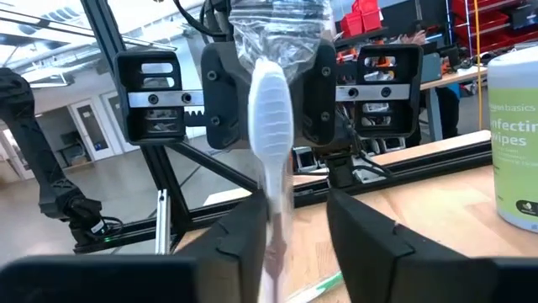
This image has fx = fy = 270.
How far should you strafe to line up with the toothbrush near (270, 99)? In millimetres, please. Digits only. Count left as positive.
+11

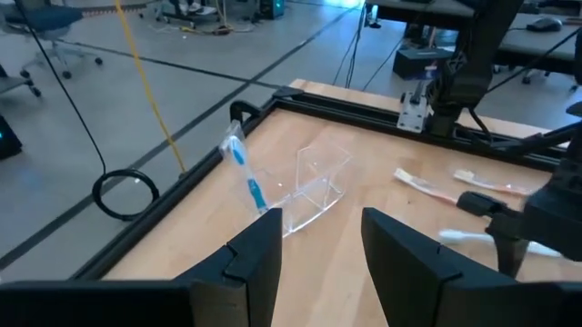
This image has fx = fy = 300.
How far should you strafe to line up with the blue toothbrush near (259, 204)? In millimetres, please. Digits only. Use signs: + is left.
+58

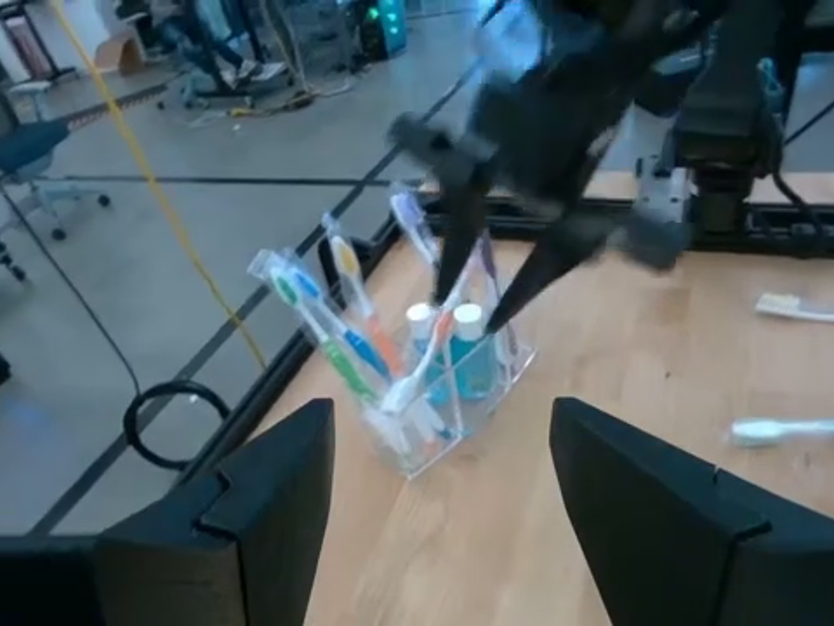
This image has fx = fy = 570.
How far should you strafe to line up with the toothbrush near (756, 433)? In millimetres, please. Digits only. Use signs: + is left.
-257

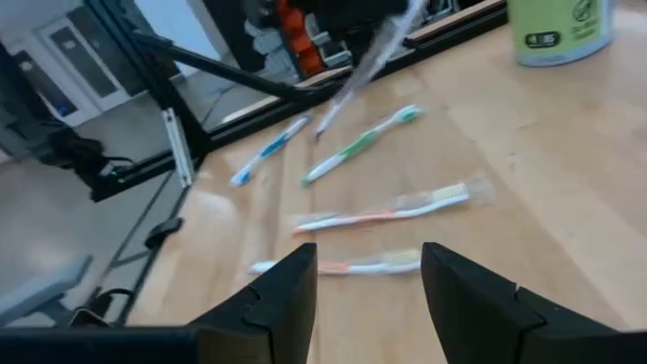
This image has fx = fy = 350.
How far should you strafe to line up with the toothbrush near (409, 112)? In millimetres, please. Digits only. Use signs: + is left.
-88

